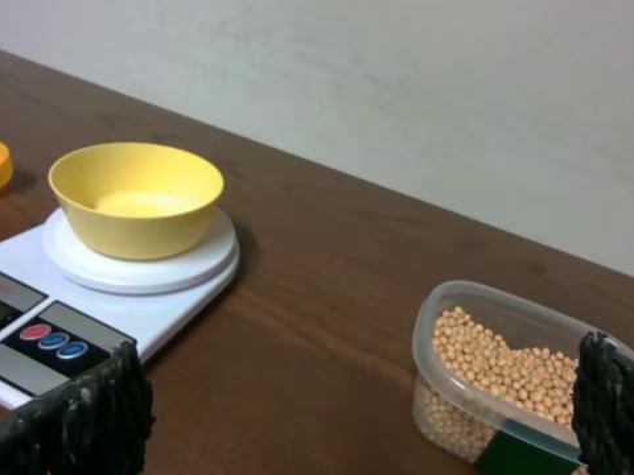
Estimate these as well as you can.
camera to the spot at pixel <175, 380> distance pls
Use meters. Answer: around 0.288 m
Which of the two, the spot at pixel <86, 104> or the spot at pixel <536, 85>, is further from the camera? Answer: the spot at pixel <86, 104>
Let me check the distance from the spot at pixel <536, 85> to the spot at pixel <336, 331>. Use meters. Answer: around 0.377 m
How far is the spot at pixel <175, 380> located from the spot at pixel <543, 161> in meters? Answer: around 0.477 m
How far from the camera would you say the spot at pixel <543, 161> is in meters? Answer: around 0.513 m
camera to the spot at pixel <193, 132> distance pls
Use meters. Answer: around 0.652 m
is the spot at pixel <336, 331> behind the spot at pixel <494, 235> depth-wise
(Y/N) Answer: N
